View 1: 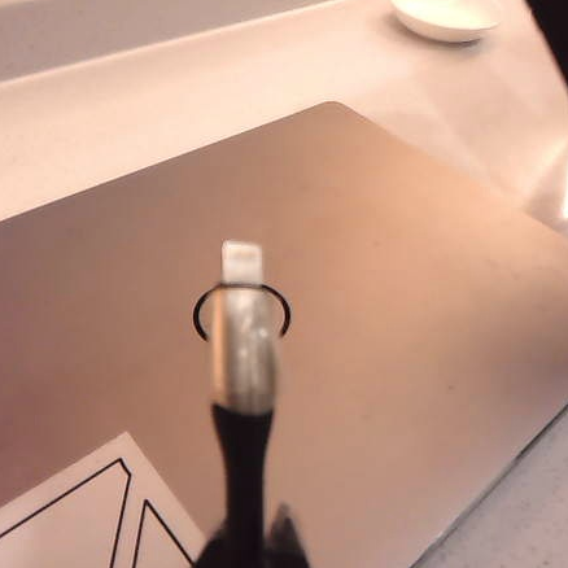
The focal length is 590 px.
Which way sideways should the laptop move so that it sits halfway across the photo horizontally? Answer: Left.
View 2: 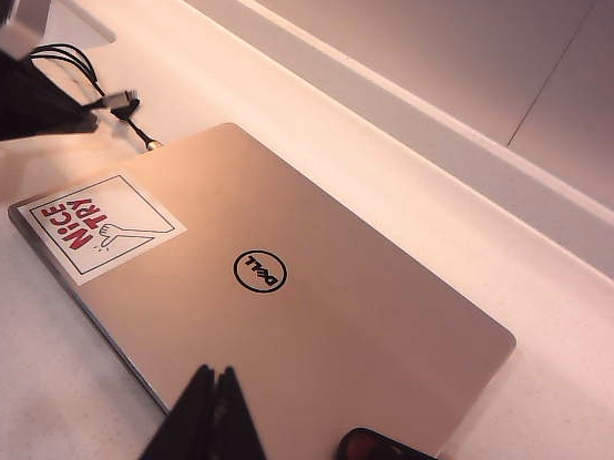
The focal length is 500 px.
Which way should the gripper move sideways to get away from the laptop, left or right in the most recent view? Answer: Right.
